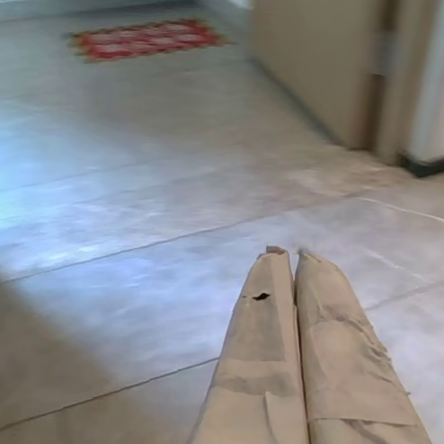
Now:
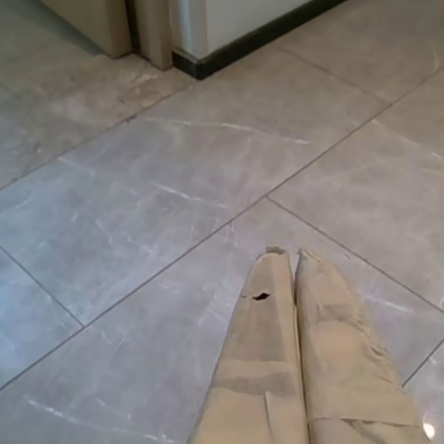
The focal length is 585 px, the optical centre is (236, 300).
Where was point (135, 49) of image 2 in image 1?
[367, 146]
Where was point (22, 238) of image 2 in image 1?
[246, 261]
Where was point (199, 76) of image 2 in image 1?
[418, 175]
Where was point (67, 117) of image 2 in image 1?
[301, 184]
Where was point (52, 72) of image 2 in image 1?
[296, 150]
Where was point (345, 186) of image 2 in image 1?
out of view
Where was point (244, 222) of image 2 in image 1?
[434, 294]
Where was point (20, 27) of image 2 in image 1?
[277, 115]
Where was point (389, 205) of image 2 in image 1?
out of view
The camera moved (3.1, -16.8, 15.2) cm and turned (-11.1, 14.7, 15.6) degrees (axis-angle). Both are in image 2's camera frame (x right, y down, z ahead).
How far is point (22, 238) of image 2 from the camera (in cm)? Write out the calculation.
Same point in image 1: (246, 261)
Lens distortion: small
With the camera's turn undone = (246, 261) rotated by (11.1, -14.7, -15.6) degrees = (64, 162)
Disparity in y = 162 − 238 = -76 px
Pixels from centre = 162 − 300 = -138 px
Depth = (focal length × move down − pixels from centre × move ahead) ÷ disparity = (585 × (-16.8) − (-138) × 15.2) ÷ (-76) = (-9828 − (-2097.6)) ÷ (-76) = -7730.4 ÷ (-76) = 101.7 cm
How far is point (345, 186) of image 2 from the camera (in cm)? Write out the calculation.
Same point in image 1: out of view, so can't triangulate
Estimated depth ≈ 112.5 cm
